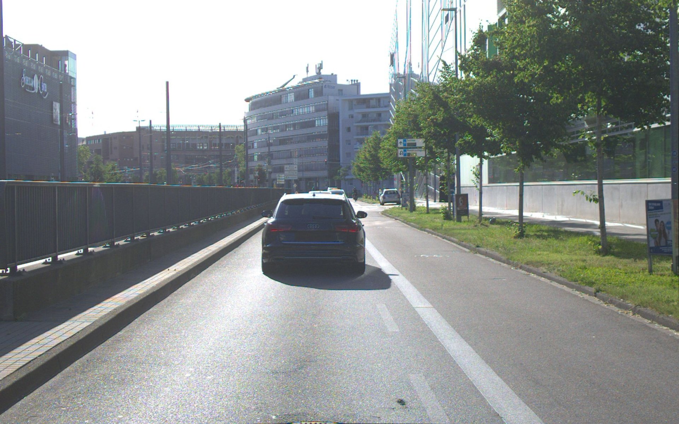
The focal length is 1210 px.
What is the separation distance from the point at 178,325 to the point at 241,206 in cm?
3104

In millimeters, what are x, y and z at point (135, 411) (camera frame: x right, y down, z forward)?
(-1375, 1382, 8249)

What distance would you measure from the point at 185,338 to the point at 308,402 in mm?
3779

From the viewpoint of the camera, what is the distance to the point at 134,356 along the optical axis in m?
11.0

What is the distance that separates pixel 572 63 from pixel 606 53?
1.06 m

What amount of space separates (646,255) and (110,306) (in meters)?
12.8

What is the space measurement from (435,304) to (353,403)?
6983 millimetres

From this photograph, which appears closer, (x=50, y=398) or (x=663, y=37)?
(x=50, y=398)

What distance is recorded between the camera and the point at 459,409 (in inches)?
332

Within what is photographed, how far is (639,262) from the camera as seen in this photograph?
69.9 ft

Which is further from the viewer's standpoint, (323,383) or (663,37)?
(663,37)

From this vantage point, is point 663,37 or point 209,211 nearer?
point 663,37

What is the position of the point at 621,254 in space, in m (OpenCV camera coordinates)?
(5.51, 0.91, 23.55)

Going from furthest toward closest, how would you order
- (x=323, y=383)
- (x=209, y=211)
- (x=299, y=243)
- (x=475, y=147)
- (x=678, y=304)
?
(x=475, y=147)
(x=209, y=211)
(x=299, y=243)
(x=678, y=304)
(x=323, y=383)

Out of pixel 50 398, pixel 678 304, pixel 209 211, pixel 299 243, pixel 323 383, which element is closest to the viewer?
pixel 50 398

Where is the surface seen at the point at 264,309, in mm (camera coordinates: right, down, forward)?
(-888, 1245, 14872)

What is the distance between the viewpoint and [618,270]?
64.4 feet

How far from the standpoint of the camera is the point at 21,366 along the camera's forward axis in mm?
9416

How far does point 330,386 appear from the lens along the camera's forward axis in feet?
30.6

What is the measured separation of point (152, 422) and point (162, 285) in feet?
29.3

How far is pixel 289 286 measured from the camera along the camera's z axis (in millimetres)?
18643

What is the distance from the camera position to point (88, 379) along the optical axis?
9.66 meters

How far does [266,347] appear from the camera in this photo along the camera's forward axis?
11454mm
